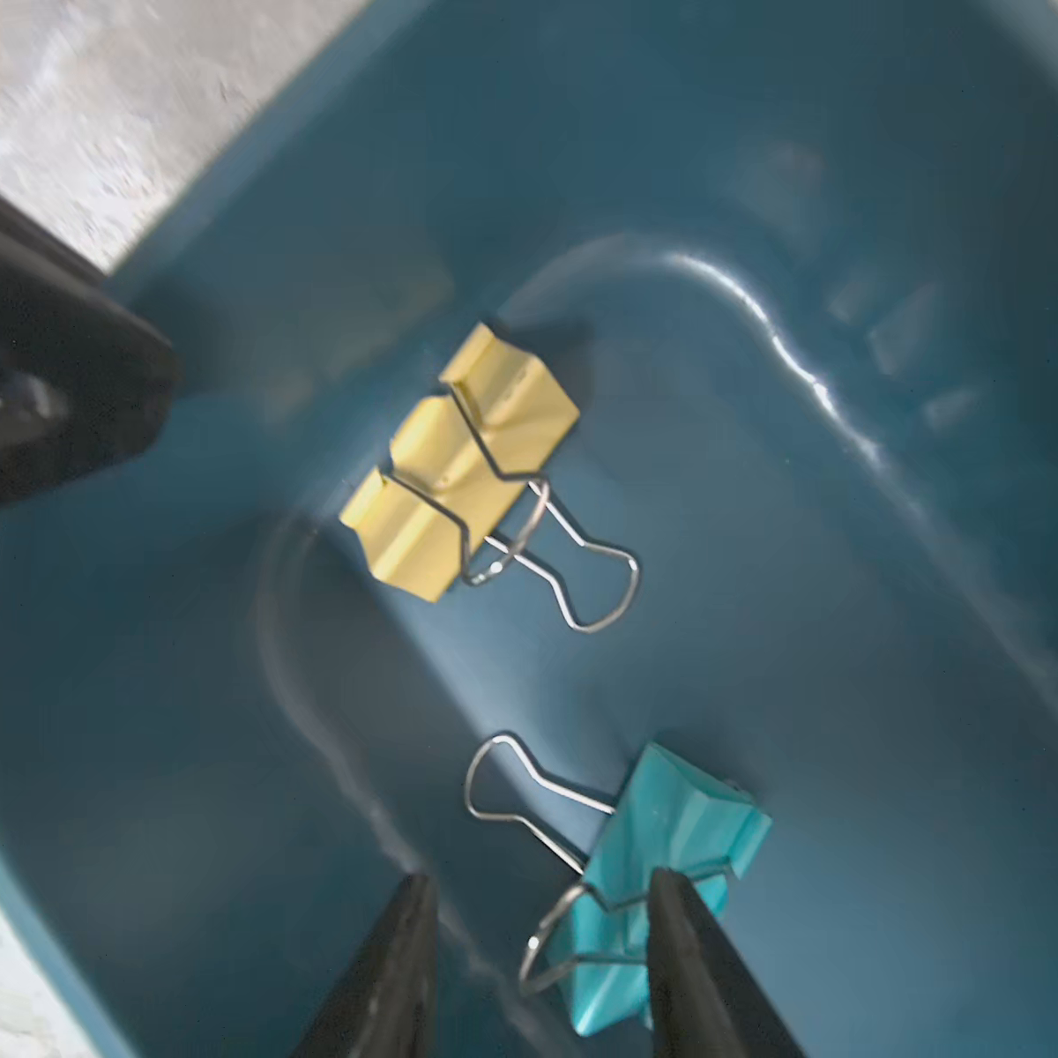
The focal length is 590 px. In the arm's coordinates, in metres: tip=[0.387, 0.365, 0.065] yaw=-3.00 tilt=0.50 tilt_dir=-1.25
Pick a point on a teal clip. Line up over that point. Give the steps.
Teal clip: pixel (681, 823)
Where the gripper would land: (561, 803)
Gap right in the image ≈ 0.025 m
Gap up in the image ≈ 0.001 m
Image right, in the arm's axes = (cos(yaw), sin(yaw)) = (cos(-3.00), sin(-3.00)) = (-0.990, -0.141)
Image up, in the arm's axes = (-sin(yaw), cos(yaw)) = (0.141, -0.990)
Move = gap right × image right + gap up × image up = 0.025 × (-0.990, -0.141) + 0.001 × (0.141, -0.990) = (-0.025, -0.005) m
Goal = tip + move = (0.387, 0.365) + (-0.025, -0.005) = (0.362, 0.360) m
Length of the move = √((-0.025)² + (-0.005)²) = 0.025 m
Lined up to begin with (within 0.02 m)? 0.025 ≥ 0.02, so no
